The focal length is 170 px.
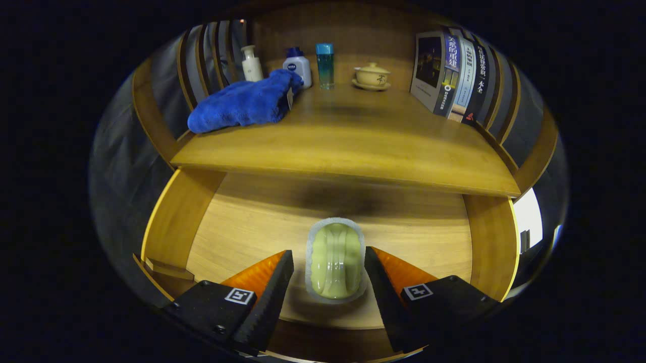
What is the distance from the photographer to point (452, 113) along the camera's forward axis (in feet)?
0.694

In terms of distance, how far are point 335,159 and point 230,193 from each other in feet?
0.717

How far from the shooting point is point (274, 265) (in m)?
0.111

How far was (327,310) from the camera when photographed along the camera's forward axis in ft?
0.505

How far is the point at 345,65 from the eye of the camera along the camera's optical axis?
311mm

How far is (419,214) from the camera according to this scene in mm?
222

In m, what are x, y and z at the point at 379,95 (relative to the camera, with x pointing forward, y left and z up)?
(0.290, -0.115, 0.230)

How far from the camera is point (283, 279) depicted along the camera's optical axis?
0.339ft

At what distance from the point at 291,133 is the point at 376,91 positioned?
0.267 meters

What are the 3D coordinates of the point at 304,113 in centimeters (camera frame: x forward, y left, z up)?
(23.0, 3.4, 13.2)

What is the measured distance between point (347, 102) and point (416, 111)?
12.9 centimetres

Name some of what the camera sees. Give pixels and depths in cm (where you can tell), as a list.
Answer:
- cream pump bottle (251,63)
- blue towel (243,103): 17.6 cm
- saucer (371,87): 29.3 cm
- blue cap (294,52)
- tall blue-green tumbler (324,65): 27.4 cm
- drawer (243,222): 23.1 cm

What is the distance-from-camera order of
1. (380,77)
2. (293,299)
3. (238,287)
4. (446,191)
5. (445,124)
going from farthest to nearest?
(380,77), (445,124), (293,299), (446,191), (238,287)

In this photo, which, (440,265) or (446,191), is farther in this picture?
(440,265)

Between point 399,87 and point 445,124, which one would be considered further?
point 399,87

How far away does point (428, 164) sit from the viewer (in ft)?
0.485

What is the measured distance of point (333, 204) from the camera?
0.242 m

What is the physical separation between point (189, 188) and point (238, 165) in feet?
0.471
